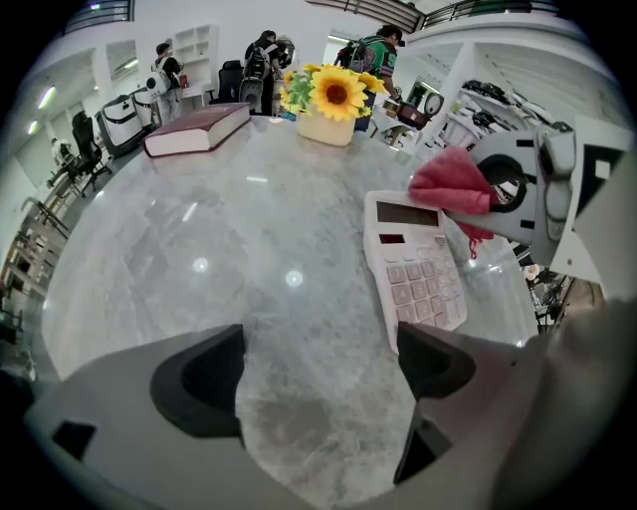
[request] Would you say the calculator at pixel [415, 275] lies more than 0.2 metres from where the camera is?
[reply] No.
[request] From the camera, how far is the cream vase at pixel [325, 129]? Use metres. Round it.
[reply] Approximately 0.26 metres.
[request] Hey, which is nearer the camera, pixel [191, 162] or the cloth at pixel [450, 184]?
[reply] The cloth at pixel [450, 184].
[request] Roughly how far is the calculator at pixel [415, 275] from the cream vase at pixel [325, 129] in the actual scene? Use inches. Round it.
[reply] Approximately 12 inches.
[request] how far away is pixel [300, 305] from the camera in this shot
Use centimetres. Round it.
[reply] Approximately 12 centimetres.
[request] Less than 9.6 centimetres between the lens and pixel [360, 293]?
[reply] No.
